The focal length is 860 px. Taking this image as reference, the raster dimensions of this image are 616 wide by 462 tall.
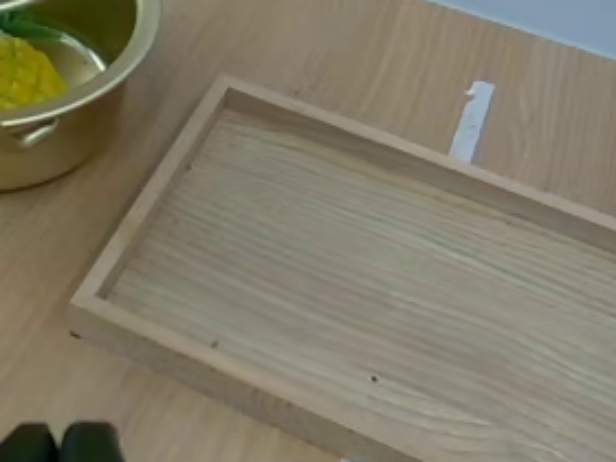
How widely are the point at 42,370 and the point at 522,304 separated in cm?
21.7

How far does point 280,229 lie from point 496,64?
193 millimetres

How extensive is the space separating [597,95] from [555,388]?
0.682 ft

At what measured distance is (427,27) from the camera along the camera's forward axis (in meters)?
0.534

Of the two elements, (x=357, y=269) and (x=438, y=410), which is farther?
(x=357, y=269)

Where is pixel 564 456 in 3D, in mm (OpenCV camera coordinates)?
(101, 91, 364)

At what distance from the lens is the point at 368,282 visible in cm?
39.9

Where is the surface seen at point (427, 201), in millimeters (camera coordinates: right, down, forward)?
(57, -15, 436)

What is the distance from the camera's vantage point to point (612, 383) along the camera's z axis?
1.282 ft

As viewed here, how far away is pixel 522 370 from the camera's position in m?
0.386

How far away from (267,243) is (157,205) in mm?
54

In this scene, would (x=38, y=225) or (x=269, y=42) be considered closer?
(x=38, y=225)

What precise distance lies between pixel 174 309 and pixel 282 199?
8.4 cm

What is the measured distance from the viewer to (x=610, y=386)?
1.278ft

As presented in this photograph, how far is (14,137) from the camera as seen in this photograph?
34.7 centimetres

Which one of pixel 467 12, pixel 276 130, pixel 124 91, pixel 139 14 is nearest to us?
pixel 139 14

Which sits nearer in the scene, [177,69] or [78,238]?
[78,238]

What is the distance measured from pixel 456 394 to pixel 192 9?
277 mm

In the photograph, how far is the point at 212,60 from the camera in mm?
485

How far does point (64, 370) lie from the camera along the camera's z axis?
0.352 m

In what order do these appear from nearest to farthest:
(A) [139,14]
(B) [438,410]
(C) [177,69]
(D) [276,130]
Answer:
(B) [438,410]
(A) [139,14]
(D) [276,130]
(C) [177,69]

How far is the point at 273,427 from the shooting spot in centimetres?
35.5

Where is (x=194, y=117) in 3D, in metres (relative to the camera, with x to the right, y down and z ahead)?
(-0.057, -0.057, 0.424)
